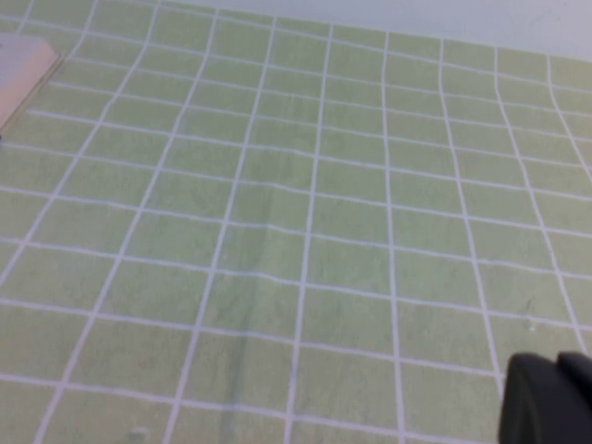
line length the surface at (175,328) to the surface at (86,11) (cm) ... 33.3
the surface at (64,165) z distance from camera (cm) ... 38.0
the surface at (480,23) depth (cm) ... 55.1
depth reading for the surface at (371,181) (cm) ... 40.7
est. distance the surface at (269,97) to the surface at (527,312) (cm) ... 24.0
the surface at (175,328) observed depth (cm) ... 29.8
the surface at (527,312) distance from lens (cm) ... 33.6
